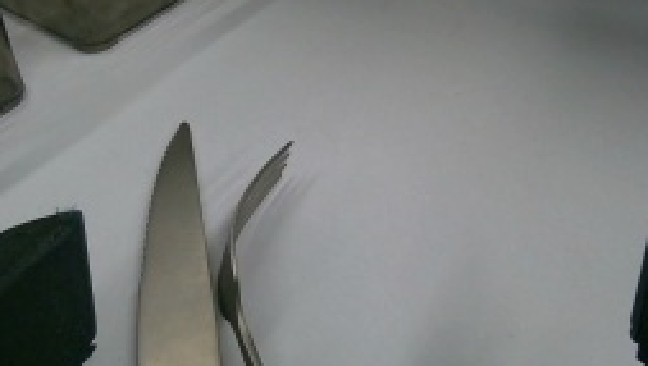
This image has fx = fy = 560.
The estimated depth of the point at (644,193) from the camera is 21 cm.
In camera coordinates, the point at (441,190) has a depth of 20 cm.
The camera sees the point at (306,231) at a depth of 18 cm.
